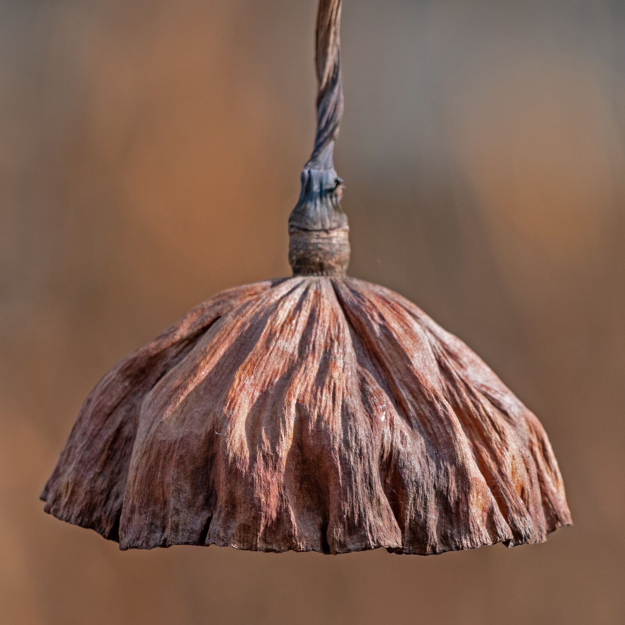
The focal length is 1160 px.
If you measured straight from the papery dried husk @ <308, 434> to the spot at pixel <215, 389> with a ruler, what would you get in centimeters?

2.1

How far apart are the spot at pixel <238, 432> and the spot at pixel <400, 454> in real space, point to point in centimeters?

2.9

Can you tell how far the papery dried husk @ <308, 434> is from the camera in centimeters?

20.0

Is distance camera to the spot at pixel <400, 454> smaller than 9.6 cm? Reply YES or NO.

NO

